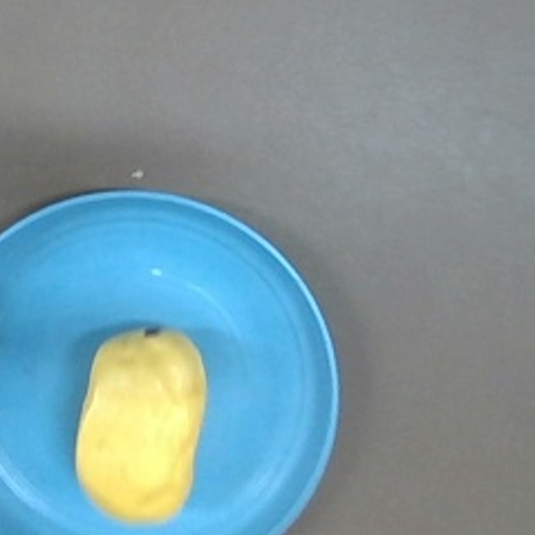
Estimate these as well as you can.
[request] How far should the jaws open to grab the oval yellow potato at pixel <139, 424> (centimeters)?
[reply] Around 5.2 cm across.
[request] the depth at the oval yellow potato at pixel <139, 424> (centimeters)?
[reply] I'd say 37.6 cm.
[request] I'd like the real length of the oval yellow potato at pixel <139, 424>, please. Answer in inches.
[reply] Approximately 3.4 in.
